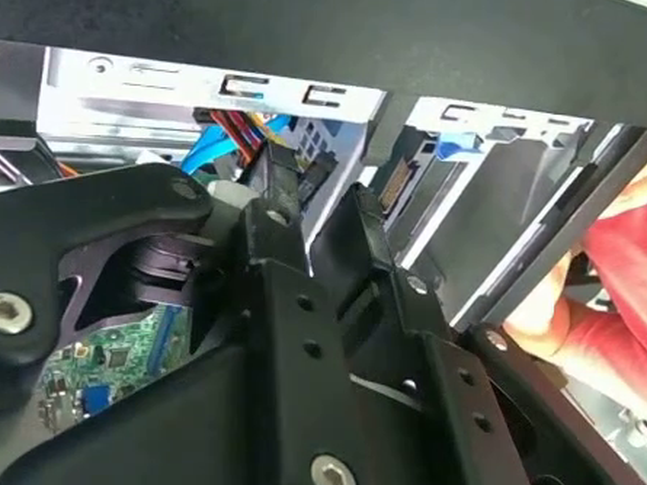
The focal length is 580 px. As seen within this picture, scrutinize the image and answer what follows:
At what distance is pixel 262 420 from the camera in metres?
0.073

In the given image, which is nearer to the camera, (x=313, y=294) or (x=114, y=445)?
(x=114, y=445)

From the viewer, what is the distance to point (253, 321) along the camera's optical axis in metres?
0.092

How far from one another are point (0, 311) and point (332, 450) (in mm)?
44

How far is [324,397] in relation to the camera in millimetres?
77

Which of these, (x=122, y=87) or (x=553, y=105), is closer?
(x=122, y=87)

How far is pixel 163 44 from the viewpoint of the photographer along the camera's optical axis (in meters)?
0.112

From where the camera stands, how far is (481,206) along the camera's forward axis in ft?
0.924

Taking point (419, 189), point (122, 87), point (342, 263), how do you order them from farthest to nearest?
point (419, 189)
point (342, 263)
point (122, 87)

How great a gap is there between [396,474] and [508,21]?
0.382ft

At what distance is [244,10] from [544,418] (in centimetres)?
9.7

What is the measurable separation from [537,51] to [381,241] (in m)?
0.070

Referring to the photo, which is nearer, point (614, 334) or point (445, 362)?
point (445, 362)

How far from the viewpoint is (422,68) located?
147 millimetres

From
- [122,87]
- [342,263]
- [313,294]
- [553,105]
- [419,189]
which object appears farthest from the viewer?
[419,189]

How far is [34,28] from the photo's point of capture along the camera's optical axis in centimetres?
9.8

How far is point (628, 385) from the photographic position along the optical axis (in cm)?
77.7

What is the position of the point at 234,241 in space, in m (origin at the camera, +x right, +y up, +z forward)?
(-0.018, 0.000, 0.118)

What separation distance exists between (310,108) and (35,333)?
0.315ft

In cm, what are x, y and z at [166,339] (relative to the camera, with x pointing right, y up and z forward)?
(-12.0, -7.4, 43.3)

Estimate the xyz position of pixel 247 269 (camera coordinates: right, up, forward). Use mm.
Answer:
(-14, -5, 106)

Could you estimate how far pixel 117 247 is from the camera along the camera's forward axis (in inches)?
3.76

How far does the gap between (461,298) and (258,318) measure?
20.4 centimetres
